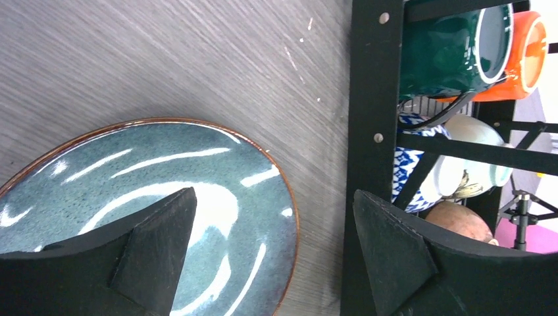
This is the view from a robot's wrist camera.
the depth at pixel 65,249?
Looks like 0.067 m.
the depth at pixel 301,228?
Looks like 0.288 m.
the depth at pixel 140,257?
Looks like 0.089 m.
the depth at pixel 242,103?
Looks like 0.227 m.
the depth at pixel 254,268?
Looks like 0.246 m.
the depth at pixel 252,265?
Looks like 0.246 m.
